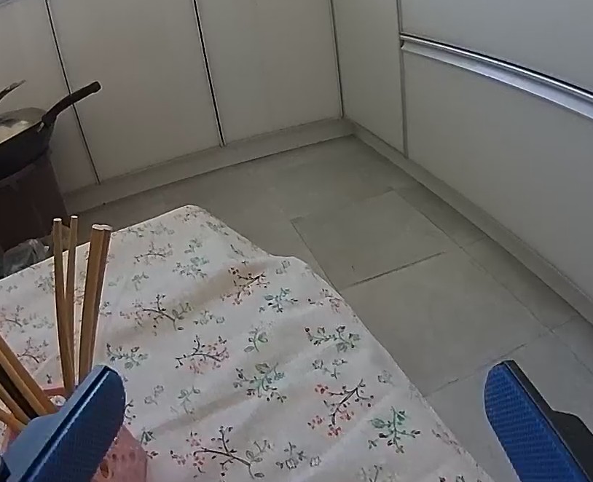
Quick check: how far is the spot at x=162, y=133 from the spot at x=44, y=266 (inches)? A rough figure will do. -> 30 in
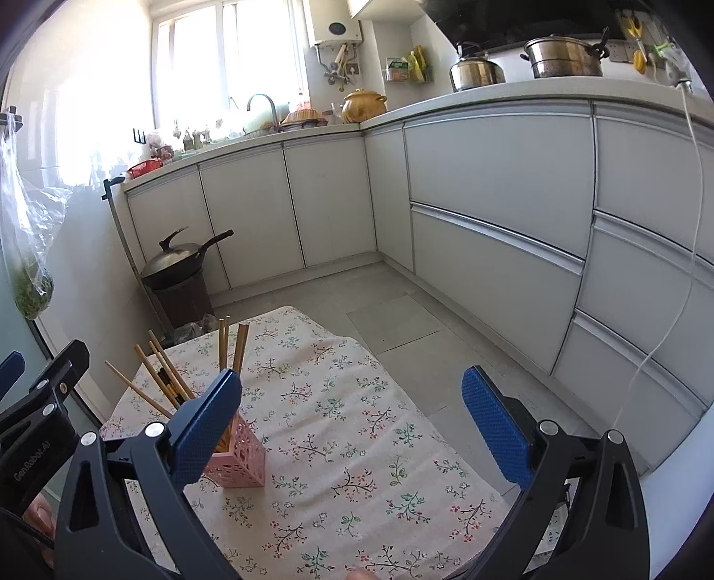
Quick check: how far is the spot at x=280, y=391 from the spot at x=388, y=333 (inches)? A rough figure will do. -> 24 in
